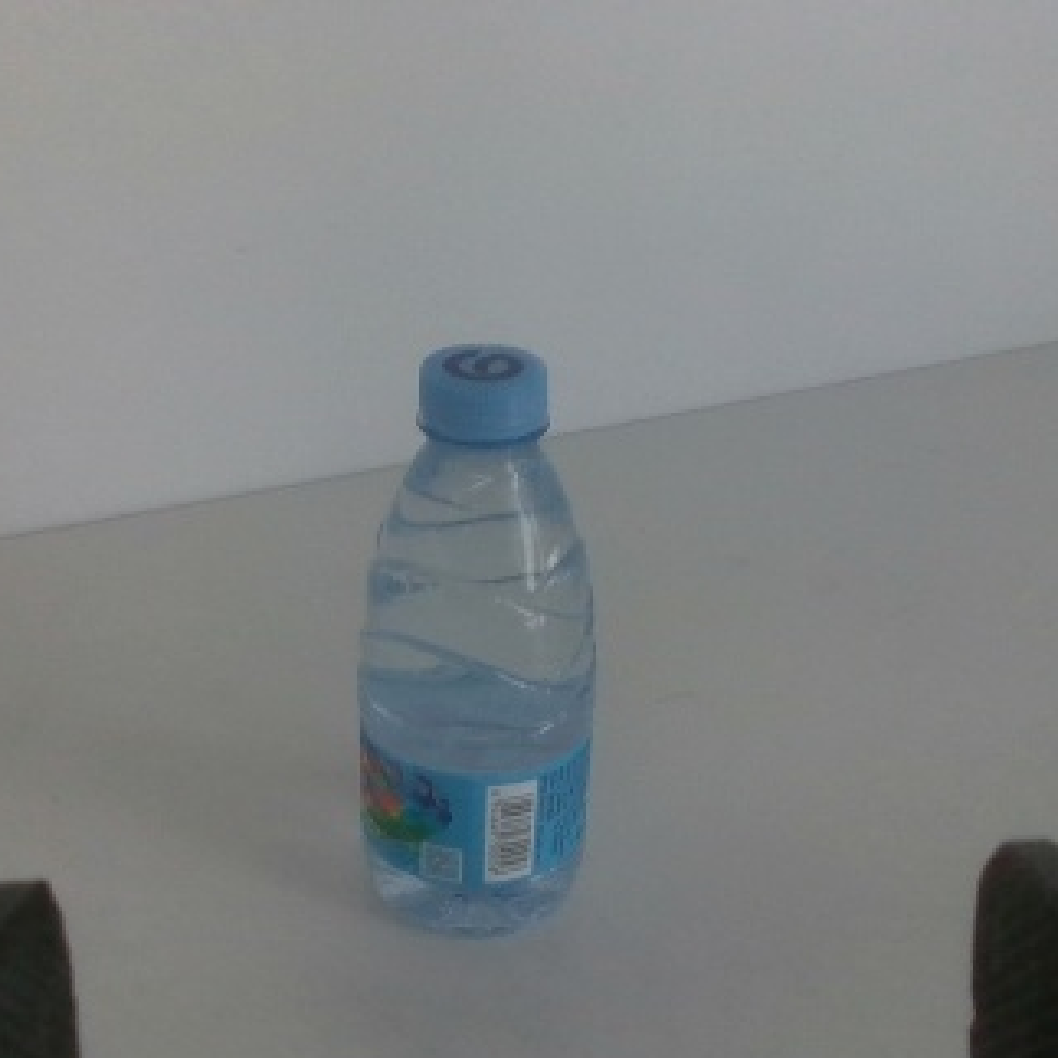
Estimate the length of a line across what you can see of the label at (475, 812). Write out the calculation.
Actual span ≈ 6.2 cm
Edges: (360, 811), (583, 814)
Span in the image = √((583 - 360)² + (814 - 811)²) = 223 px
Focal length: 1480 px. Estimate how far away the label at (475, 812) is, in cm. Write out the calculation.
Distance from the camera = focal length · actual span / span in the image = 1480 · 6.2 / 223 = 41.1 cm
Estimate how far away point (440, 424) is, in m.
0.360
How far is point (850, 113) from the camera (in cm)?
70.3
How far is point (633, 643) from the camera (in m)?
0.556
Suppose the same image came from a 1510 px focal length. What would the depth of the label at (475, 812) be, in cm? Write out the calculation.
Distance from the camera = focal length · actual span / span in the image = 1510 · 6.2 / 223 = 42.0 cm
